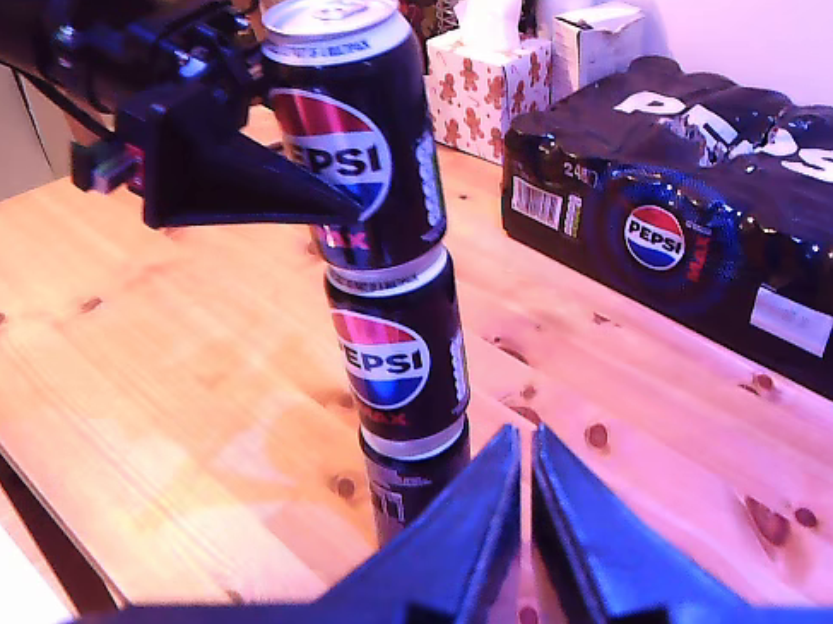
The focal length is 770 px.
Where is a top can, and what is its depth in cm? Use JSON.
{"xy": [332, 26], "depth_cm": 29.6}
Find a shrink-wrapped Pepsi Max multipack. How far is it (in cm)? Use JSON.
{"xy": [803, 235], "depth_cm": 57.7}
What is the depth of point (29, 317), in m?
0.694
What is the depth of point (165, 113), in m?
0.287
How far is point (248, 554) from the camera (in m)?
0.500
